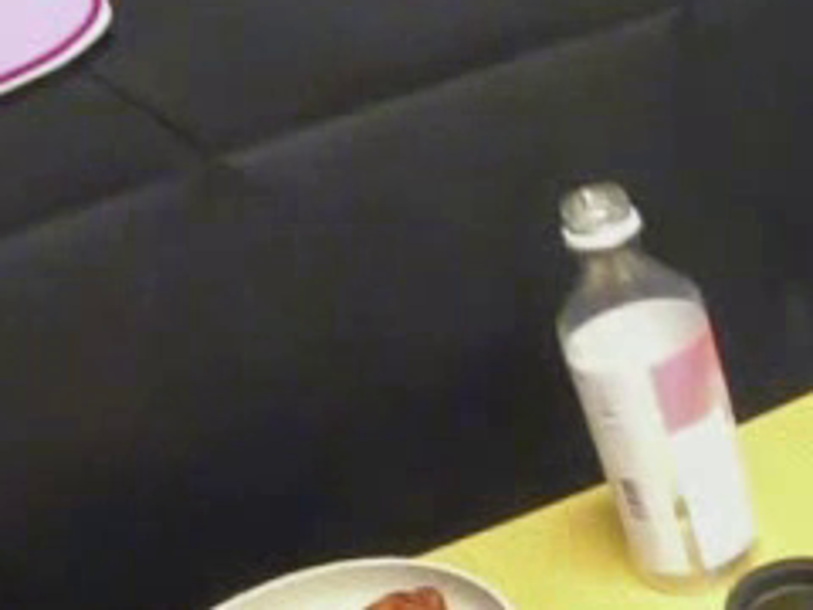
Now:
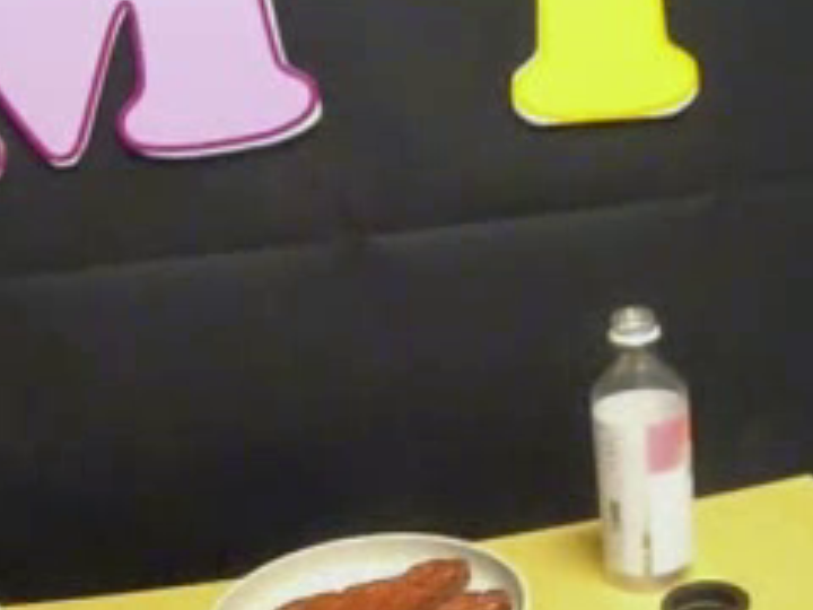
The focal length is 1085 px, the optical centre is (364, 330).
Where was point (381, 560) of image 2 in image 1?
[325, 606]
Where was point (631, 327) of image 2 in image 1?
[595, 219]
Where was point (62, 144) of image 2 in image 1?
out of view
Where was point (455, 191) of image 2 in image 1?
[323, 74]
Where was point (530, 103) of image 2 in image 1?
out of view
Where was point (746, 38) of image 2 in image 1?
out of view
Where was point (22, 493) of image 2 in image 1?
out of view
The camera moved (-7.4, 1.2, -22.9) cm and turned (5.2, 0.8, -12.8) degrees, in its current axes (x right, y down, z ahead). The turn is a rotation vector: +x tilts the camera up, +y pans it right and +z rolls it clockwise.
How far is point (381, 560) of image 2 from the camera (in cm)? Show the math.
Same point in image 1: (325, 606)
Lens distortion: too large to triangulate
Estimated depth ≈ 74.1 cm
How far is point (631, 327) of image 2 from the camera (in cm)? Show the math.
Same point in image 1: (595, 219)
Lens distortion: too large to triangulate
Estimated depth ≈ 65.0 cm
